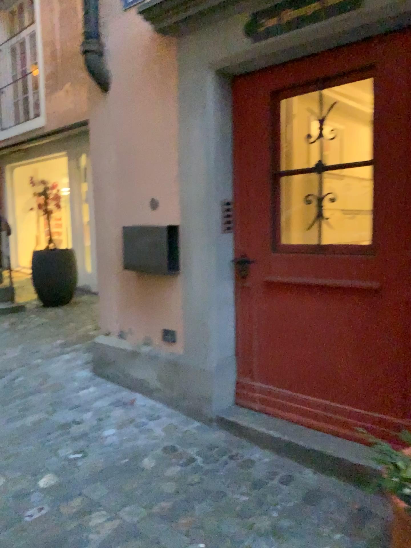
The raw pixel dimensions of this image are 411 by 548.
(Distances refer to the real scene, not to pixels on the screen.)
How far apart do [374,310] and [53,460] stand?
1692mm

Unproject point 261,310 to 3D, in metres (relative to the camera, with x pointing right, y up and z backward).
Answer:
(0.32, -0.24, -2.59)

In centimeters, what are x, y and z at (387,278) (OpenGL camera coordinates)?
(83, -5, -208)

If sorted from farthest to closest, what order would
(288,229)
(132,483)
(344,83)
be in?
(288,229)
(344,83)
(132,483)

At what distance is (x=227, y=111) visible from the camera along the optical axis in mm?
2596

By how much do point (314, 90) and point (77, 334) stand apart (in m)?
2.95

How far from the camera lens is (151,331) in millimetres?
2932

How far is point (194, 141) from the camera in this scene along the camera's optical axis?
99.9 inches

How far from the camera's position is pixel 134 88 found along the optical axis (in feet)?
9.32

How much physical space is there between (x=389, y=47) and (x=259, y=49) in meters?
0.60

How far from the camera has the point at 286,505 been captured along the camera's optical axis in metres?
1.92

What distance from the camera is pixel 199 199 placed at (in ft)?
8.37

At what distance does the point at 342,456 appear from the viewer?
210 centimetres

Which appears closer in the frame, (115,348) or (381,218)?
(381,218)

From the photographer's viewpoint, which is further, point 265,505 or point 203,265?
point 203,265

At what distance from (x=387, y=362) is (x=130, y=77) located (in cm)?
222

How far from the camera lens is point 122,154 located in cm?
297

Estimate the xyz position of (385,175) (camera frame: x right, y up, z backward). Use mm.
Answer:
(805, 412, -2033)

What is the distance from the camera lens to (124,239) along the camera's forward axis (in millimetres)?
2885

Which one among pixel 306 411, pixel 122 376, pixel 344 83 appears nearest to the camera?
pixel 344 83

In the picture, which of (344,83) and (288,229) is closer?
(344,83)

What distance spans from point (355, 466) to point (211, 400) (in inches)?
33.4

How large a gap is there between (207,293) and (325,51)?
137 cm
